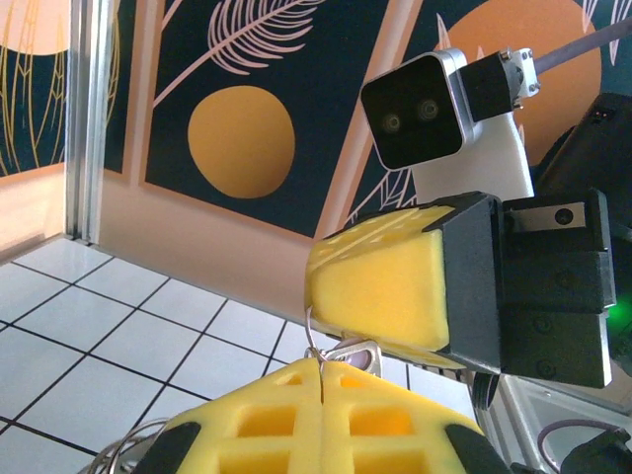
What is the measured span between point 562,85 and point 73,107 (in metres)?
0.713

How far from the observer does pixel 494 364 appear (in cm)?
12.5

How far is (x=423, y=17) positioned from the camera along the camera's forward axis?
20.16 inches

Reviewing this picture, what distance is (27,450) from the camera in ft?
1.129

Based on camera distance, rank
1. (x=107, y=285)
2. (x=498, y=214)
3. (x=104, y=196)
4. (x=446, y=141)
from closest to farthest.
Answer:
(x=498, y=214)
(x=446, y=141)
(x=107, y=285)
(x=104, y=196)

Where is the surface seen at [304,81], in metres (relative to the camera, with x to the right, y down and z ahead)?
(-0.014, -0.230, 0.568)

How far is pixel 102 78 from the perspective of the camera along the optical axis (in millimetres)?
605

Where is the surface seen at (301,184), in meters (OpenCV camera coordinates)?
(-0.020, -0.088, 0.628)

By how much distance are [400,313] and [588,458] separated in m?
0.390

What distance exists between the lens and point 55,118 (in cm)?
59.0

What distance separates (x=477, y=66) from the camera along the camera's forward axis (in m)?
0.152

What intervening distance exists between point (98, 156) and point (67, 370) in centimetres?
37.9

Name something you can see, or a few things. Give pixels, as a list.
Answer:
- key (346, 353)

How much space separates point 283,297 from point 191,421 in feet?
2.119

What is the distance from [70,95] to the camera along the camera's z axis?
1.962ft

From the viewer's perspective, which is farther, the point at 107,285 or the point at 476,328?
the point at 107,285

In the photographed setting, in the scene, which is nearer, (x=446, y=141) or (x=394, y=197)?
(x=446, y=141)

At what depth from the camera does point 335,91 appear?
0.566 meters
